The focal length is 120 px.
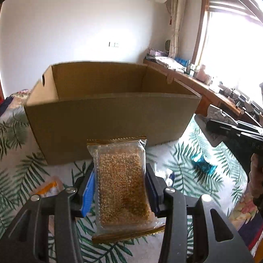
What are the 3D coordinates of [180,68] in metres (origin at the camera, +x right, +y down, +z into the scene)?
(0.709, -0.881, 1.496)

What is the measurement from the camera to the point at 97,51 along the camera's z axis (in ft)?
5.180

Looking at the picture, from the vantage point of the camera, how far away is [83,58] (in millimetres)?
1561

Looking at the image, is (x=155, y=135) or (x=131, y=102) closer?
(x=131, y=102)

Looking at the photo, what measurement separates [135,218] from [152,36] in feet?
7.965

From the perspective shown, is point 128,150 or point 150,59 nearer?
point 128,150

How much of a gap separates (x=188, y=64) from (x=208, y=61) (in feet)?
1.146

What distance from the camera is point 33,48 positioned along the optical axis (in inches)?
40.71

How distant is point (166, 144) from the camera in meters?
0.279

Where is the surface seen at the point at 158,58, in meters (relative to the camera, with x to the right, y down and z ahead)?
(0.439, -1.121, 1.633)

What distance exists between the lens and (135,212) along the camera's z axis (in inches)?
3.37

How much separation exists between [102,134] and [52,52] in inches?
75.23

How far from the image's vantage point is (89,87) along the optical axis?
13.37 inches

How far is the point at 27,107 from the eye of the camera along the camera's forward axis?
98 millimetres

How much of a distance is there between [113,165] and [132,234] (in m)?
0.064

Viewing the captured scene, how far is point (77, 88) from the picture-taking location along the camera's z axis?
32.2 centimetres

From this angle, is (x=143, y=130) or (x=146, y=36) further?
(x=146, y=36)

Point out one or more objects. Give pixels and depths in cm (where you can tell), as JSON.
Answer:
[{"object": "grain bar packet", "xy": [122, 182], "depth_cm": 10.0}, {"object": "orange-marked packet", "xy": [49, 186], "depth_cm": 13.8}, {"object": "bright window", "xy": [243, 40]}, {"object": "open cardboard box", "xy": [110, 125], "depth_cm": 17.0}]
